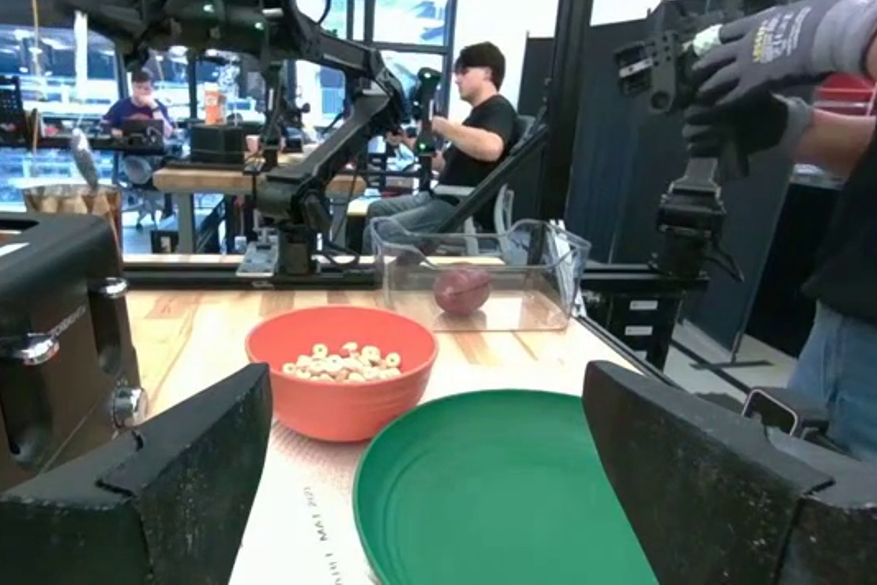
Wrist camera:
Q1. Would a 10 cm advance of the TCP along its approach vector fall short of the bowl seen at (337, 411)?
A1. yes

Q2. Horizontal and vertical move so the jaws point at the bowl seen at (337, 411)? Give it in cm.
A2. 4.1 cm left, then 14.7 cm down

